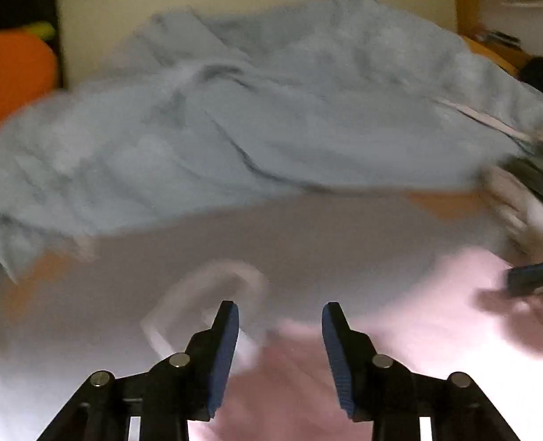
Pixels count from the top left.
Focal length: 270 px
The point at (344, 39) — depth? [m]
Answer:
about 0.486 meters
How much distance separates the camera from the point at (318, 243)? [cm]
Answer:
about 28.7 centimeters
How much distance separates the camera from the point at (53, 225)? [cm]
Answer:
about 33.1 centimeters
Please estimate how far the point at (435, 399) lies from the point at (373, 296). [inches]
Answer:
about 6.9 inches
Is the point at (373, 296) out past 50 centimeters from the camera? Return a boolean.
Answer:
false
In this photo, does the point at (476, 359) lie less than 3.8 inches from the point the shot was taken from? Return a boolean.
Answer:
false
